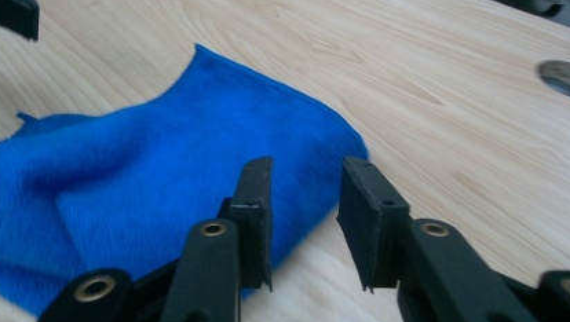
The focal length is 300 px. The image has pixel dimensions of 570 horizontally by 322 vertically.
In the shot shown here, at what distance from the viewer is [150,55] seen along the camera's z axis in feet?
0.824

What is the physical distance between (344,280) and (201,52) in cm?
20.6

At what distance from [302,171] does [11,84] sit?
0.236 meters

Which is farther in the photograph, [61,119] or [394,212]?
[61,119]

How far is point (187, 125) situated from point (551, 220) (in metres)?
0.229

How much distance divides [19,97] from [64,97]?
0.106ft

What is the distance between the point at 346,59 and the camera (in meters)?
0.254

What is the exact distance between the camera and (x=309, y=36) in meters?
0.274

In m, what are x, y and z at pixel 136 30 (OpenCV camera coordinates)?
(-0.136, -0.120, 0.272)

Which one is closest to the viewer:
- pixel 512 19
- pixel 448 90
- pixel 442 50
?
pixel 448 90

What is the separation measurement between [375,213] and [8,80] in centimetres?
29.4

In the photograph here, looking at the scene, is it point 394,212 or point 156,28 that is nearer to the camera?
point 394,212

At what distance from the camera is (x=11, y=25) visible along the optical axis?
0.564 feet

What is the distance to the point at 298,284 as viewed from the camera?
0.148 metres

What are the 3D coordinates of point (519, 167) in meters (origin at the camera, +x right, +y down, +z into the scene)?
(0.152, 0.004, 0.194)

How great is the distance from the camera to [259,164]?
0.314ft

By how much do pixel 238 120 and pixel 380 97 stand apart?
0.359 ft

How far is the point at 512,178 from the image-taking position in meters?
0.189

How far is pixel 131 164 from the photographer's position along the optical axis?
182mm

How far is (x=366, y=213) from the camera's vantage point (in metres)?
0.078

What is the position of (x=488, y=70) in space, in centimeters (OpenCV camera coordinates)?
(17.0, -7.6, 25.1)

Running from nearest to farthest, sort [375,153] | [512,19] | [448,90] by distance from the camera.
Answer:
[375,153] → [448,90] → [512,19]

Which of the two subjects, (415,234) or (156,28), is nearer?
(415,234)
